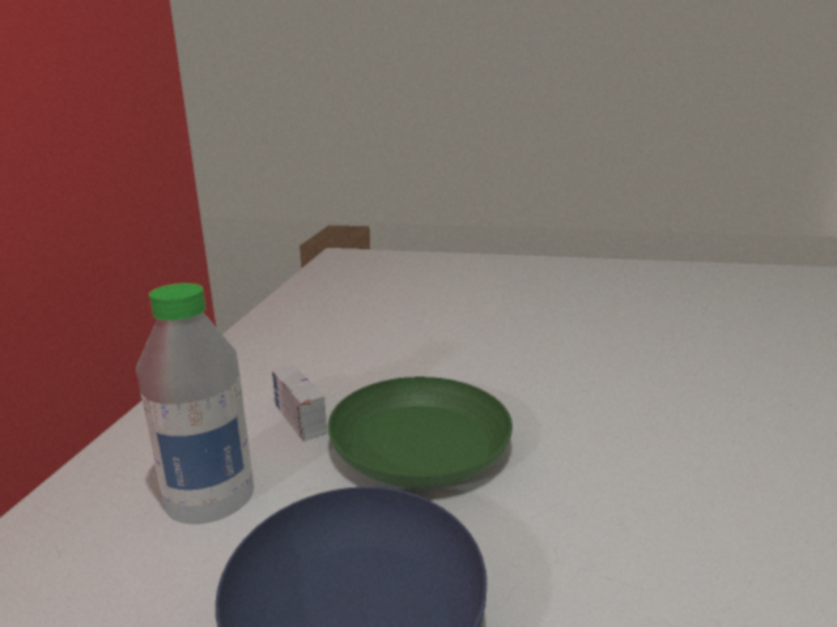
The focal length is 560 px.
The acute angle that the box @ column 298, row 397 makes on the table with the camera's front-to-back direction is 32°.
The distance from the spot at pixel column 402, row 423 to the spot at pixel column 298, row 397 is 8.9 cm.
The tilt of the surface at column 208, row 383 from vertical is 0°.
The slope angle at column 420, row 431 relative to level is 0°.
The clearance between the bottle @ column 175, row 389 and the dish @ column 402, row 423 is 5.7 cm.
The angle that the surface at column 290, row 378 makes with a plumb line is 89°.
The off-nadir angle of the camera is 69°.
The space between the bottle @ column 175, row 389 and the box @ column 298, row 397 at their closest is 5.3 cm.
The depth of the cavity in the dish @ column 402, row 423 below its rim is 2.1 cm.
